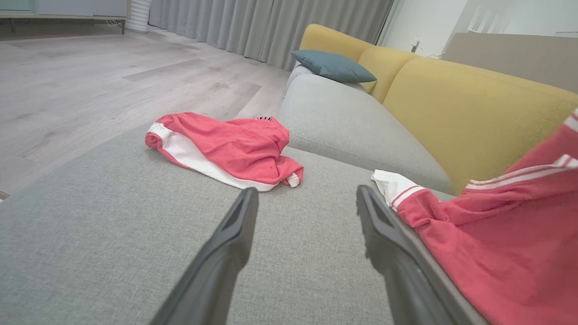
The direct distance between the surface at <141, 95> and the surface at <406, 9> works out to 2.65m.
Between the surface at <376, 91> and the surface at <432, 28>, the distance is 0.77m.
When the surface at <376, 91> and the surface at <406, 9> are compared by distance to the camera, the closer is the surface at <376, 91>.
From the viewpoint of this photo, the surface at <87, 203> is 0.26m away.
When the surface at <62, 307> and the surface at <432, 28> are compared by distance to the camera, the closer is the surface at <62, 307>.
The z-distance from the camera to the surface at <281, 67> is 3.65m.
